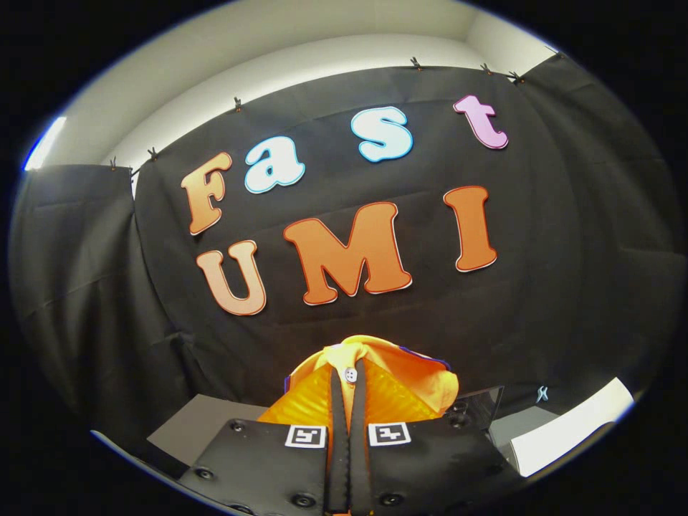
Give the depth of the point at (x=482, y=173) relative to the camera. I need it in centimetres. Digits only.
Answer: 65.6
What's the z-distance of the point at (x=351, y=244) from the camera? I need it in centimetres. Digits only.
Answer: 73.8
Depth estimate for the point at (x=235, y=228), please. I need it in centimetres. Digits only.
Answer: 78.3
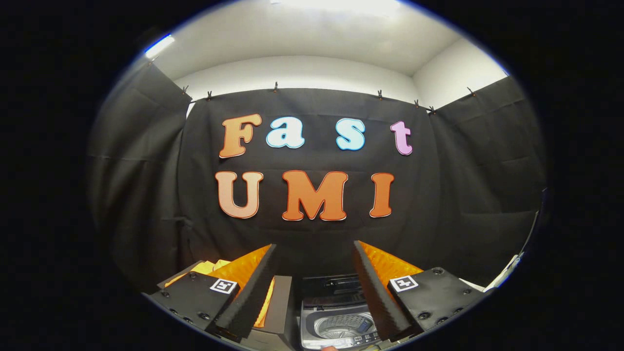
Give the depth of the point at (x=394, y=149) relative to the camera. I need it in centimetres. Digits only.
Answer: 99.1
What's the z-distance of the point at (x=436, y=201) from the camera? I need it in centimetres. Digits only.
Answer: 99.5
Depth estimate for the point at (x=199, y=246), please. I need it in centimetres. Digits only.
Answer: 75.4
